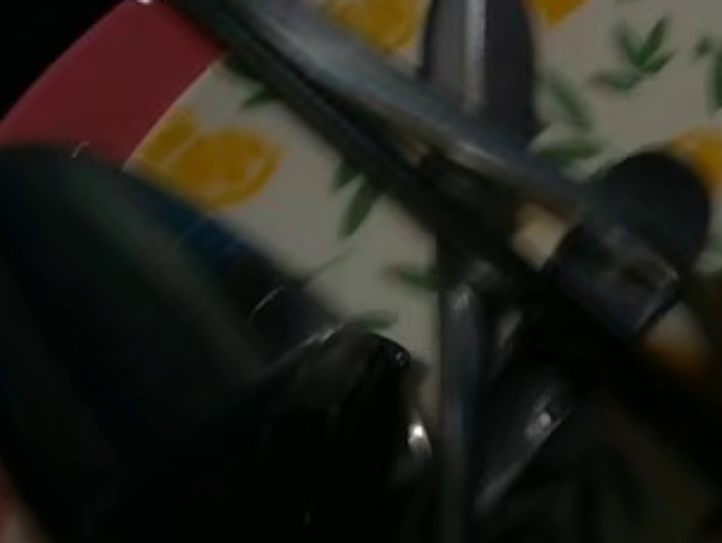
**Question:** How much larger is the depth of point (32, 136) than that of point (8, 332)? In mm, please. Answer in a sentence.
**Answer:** I'd say 23 mm.

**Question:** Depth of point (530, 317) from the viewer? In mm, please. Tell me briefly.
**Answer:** 132 mm, roughly.

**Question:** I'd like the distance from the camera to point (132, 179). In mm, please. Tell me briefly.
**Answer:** About 125 mm from the camera.

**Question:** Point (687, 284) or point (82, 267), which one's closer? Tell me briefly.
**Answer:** Should be point (82, 267).

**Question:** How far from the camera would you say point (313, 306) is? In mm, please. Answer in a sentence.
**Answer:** I'd say 124 mm.

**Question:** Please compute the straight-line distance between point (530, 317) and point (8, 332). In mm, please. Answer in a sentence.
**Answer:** They're about 64 mm apart.

